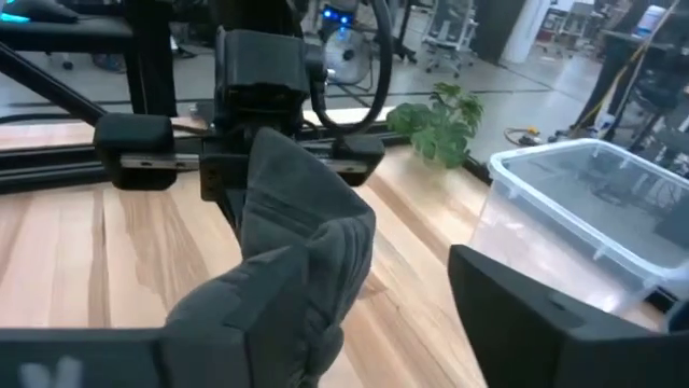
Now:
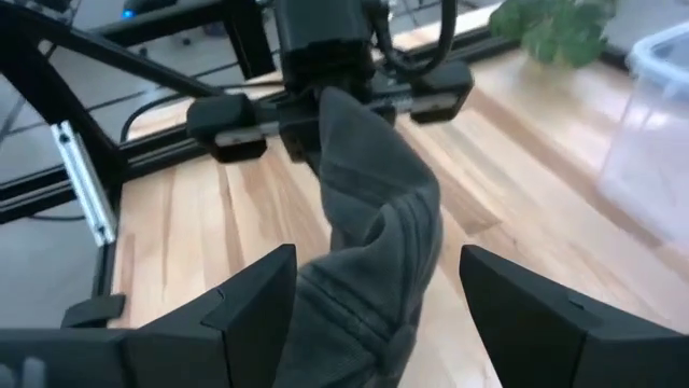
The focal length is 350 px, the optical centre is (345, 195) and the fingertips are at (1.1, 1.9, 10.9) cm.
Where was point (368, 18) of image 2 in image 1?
[309, 78]
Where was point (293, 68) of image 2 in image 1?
[229, 104]
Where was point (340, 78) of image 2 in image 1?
[272, 124]
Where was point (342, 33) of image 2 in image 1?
[287, 82]
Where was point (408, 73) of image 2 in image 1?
[337, 130]
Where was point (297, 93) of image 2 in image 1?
[225, 130]
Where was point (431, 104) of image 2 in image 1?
[345, 166]
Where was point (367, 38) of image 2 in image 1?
[306, 92]
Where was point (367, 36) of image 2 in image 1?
[307, 91]
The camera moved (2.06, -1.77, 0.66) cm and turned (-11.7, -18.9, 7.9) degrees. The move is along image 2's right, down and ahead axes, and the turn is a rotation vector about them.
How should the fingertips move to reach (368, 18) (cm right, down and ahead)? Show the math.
Same point in image 1: (309, 78)
Lens distortion: small
Without the rotation = (309, 78) rotated by (11.7, 18.9, -7.9) degrees = (405, -13)
Disparity in x = 405 − 368 = 37 px
Pixels from centre = 405 − 345 = 60 px
Depth = (focal length × move right − pixels from centre × move ahead) / disparity = (350 × 2.06 − 60 × 0.66) / 37 = (721 − 39.6) / 37 = 681.4 / 37 = 18.4 cm
Right of the camera = (x − centre x) × depth / focal length = (368 − 345) × 18.4 / 350 = 1.2 cm
Down from the camera = (y − centre y) × depth / focal length = (18 − 195) × 18.4 / 350 = -9.3 cm
From the fingertips = (right, down, depth) − fingertips = (1.2, -9.3, 18.4) − (1.1, 1.9, 10.9) = (0.1, -11.2, 7.5) cm
Between the fingers? no
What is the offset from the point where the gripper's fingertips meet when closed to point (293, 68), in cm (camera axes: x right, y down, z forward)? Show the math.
Same point in image 1: (229, 104)
Lens distortion: small
Without the rotation = (229, 104) rotated by (11.7, 18.9, -7.9) degrees = (328, 40)
Disparity in x = 328 − 293 = 35 px
Pixels from centre = 328 − 345 = -17 px
Depth = (focal length × move right − pixels from centre × move ahead) / disparity = (350 × 2.06 − (-17) × 0.66) / 35 = (721 − (-11.22)) / 35 = 732.22 / 35 = 20.9 cm
Right of the camera = (x − centre x) × depth / focal length = (293 − 345) × 20.9 / 350 = -3.1 cm
Down from the camera = (y − centre y) × depth / focal length = (68 − 195) × 20.9 / 350 = -7.6 cm
From the fingertips = (right, down, depth) − fingertips = (-3.1, -7.6, 20.9) − (1.1, 1.9, 10.9) = (-4.2, -9.5, 10.0) cm
Between the fingers? no
